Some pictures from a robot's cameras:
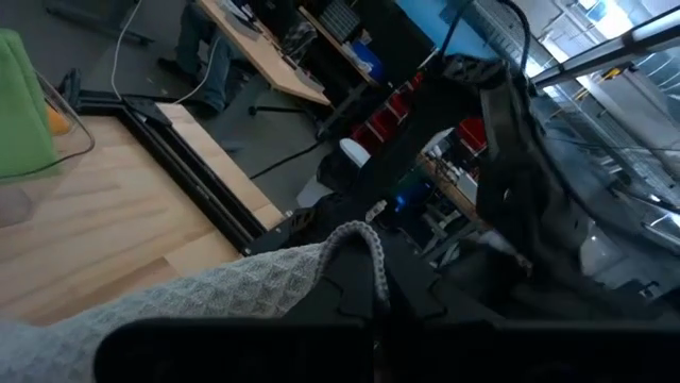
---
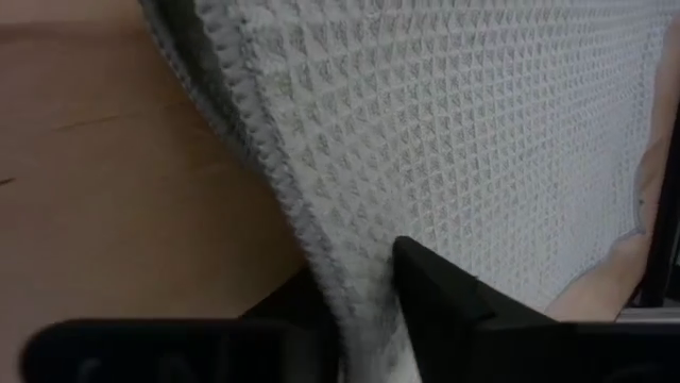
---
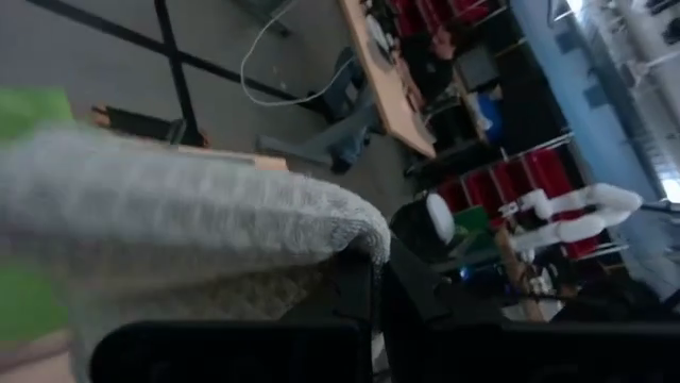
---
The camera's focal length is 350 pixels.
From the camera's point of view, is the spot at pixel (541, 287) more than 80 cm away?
yes
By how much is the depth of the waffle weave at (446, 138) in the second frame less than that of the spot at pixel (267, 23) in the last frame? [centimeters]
244 cm
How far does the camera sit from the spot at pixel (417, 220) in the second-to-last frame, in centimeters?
12 cm
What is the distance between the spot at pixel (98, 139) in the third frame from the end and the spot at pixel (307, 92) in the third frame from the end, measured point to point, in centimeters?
166 cm
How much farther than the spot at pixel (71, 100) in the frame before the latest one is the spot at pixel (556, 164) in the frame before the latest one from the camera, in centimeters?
13 cm
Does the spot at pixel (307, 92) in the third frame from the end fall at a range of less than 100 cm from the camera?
no
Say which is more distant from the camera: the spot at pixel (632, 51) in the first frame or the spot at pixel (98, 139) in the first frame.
the spot at pixel (632, 51) in the first frame
